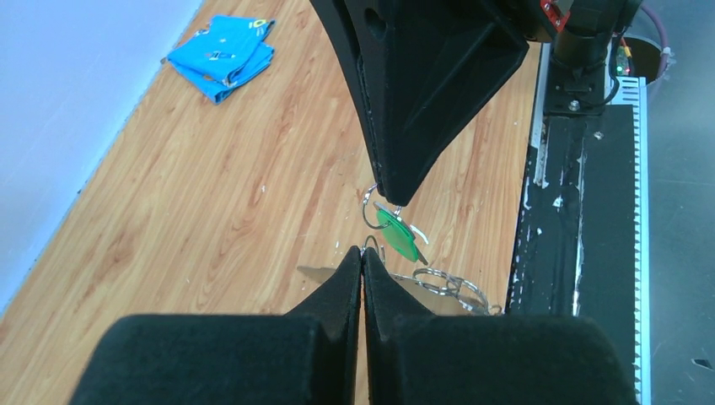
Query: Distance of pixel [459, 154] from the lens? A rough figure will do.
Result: 19 in.
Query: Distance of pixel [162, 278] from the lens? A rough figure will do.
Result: 20 in.
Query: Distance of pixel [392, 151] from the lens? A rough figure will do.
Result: 6 in.
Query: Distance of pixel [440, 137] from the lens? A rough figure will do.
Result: 6 in.
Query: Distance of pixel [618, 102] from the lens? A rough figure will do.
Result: 18 in.
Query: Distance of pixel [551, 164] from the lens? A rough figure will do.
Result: 18 in.
